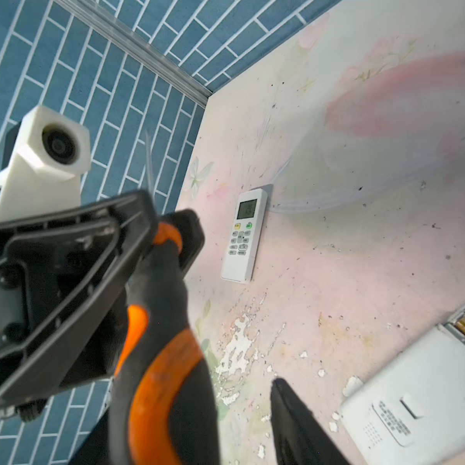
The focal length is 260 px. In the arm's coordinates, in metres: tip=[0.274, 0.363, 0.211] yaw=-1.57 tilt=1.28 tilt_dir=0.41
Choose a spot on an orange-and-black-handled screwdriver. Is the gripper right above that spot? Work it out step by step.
Orange-and-black-handled screwdriver: at (146, 409)
Where the gripper would land: (405, 413)
Offset right in the picture ≈ 0.021 m (measured parallel to the ground, though from here the point appears left of the landing spot)
Offset up in the picture ≈ -0.007 m
Picture right, in the arm's axes = (cos(yaw), sin(yaw)) = (cos(-1.57), sin(-1.57)) = (0.001, -1.000)
Picture up, in the arm's axes = (-sin(yaw), cos(yaw)) = (1.000, 0.001)
Move = offset right · picture right + offset up · picture up = 0.021 · (0.001, -1.000) + (-0.007) · (1.000, 0.001) = (-0.007, -0.021) m
Target = tip + move = (0.274, 0.363) + (-0.007, -0.021) = (0.267, 0.342) m
Distance to move = √((-0.007)² + (-0.021)²) = 0.022 m
Lined up (within 0.02 m)? 0.022 ≥ 0.02, so no
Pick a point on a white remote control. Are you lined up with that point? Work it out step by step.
White remote control: at (239, 257)
Where the gripper would land: (405, 413)
Offset right in the picture ≈ -0.135 m
Offset up in the picture ≈ 0.187 m
Picture right, in the arm's axes = (cos(yaw), sin(yaw)) = (cos(-1.57), sin(-1.57)) = (0.001, -1.000)
Picture up, in the arm's axes = (-sin(yaw), cos(yaw)) = (1.000, 0.001)
Move = offset right · picture right + offset up · picture up = -0.135 · (0.001, -1.000) + 0.187 · (1.000, 0.001) = (0.187, 0.135) m
Target = tip + move = (0.274, 0.363) + (0.187, 0.135) = (0.461, 0.498) m
Distance to move = √(0.187² + 0.135²) = 0.231 m
Lined up (within 0.02 m)? 0.231 ≥ 0.02, so no
